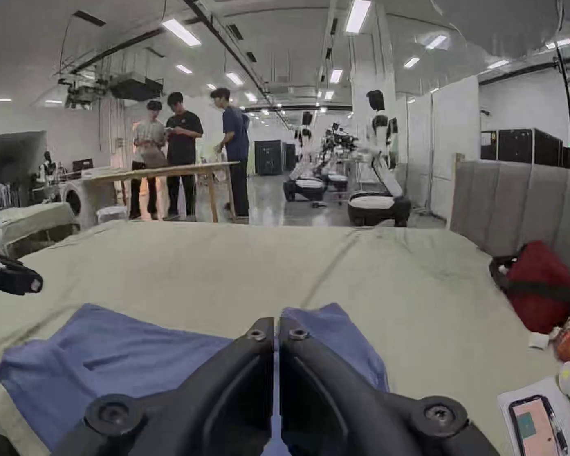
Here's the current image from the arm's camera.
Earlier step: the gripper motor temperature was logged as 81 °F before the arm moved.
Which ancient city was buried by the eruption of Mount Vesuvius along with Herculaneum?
Pompeii was buried along with Herculaneum.
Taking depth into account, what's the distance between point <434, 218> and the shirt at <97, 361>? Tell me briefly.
3.48 m or so.
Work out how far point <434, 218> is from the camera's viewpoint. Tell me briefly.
I'd say 2.78 m.
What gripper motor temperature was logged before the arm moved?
81 °F
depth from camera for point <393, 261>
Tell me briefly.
Its depth is about 0.69 m.
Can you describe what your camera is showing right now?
My dark gripper is over a bed-like surface with a pale cover and a blue cloth on it, while people stand by a table and white robots stand in a large, brightly lit room behind.
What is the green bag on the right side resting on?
The bag on the right is red, not green, and it's resting on the pale cover.
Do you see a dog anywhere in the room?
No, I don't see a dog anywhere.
